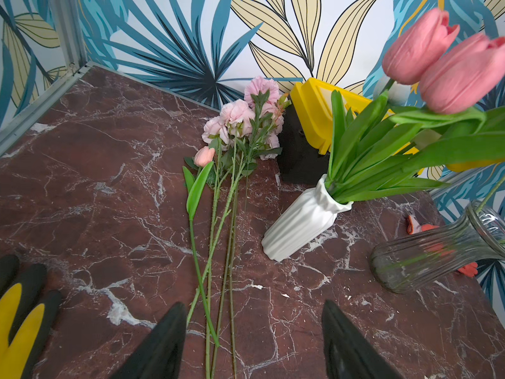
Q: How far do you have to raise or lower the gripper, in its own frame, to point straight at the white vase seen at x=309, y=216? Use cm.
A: Go 7.7 cm down.
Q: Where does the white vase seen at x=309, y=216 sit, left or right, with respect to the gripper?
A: Pretty sure it's right.
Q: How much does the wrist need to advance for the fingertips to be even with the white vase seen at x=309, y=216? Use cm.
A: 18.4 cm ahead.
